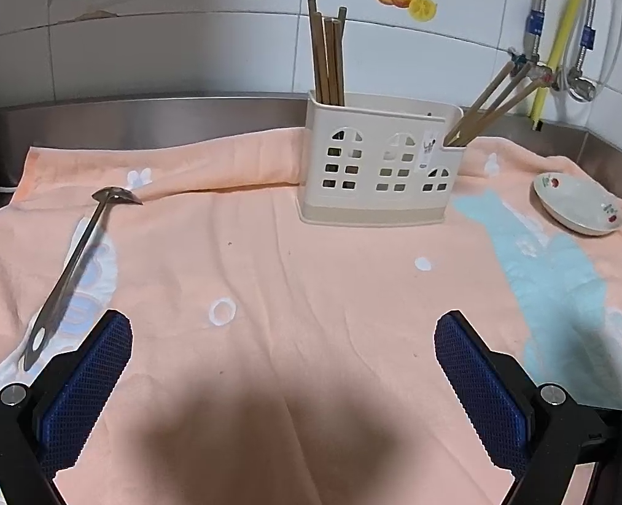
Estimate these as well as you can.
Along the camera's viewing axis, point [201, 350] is 27.9 centimeters out.
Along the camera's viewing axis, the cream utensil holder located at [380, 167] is 40.0 centimeters out.
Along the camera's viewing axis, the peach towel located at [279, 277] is 35.7 centimeters out.
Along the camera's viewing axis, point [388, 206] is 43.6 centimeters out.
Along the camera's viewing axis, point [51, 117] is 37.9 centimeters out.
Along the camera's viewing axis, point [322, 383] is 27.2 centimeters out.
